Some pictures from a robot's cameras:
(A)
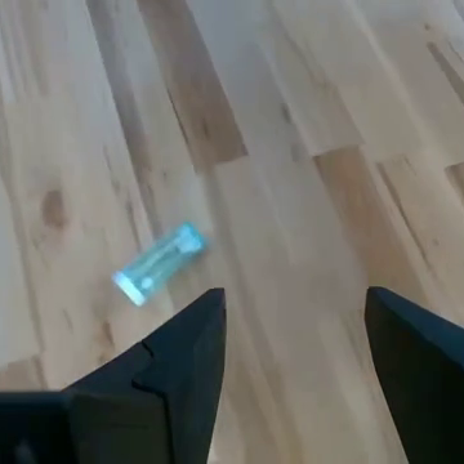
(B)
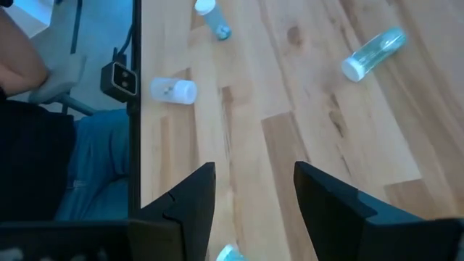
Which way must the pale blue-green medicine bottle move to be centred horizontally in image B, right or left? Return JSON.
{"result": "left"}
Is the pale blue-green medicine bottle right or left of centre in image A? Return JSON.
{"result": "left"}
